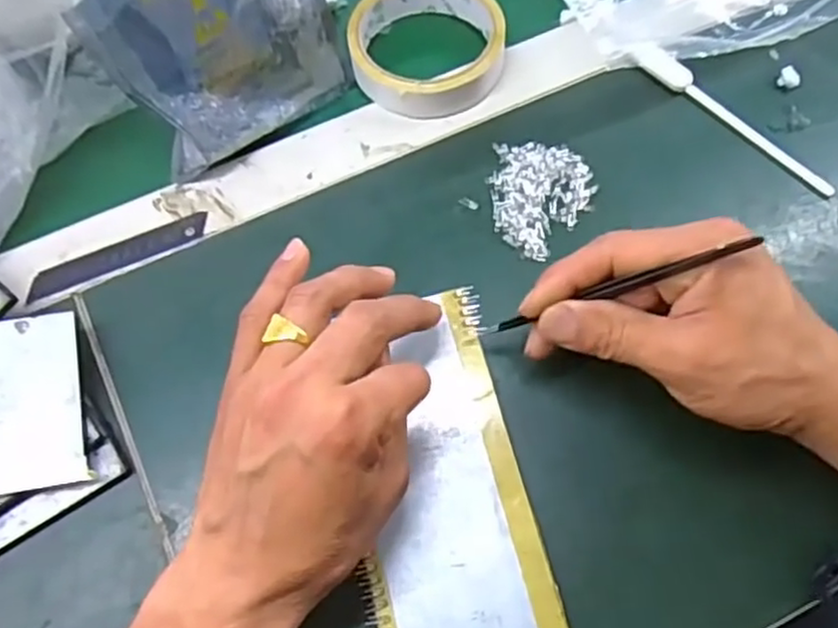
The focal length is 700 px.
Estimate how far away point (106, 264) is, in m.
0.381
